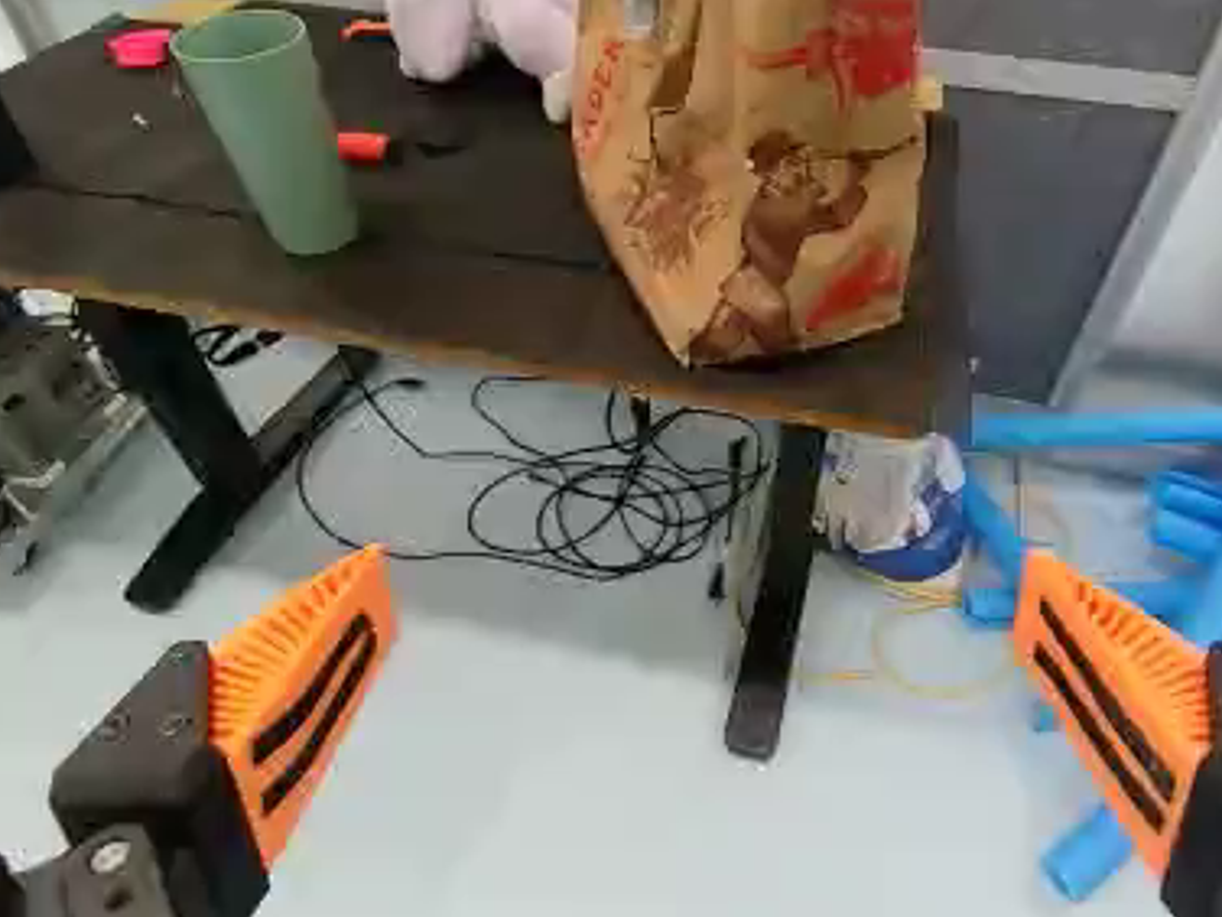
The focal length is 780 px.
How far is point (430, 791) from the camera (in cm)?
94.8
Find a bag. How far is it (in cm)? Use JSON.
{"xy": [752, 144], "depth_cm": 43.2}
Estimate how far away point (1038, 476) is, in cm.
131.3
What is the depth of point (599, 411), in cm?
143.1
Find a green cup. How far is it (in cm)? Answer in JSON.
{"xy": [245, 63], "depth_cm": 52.1}
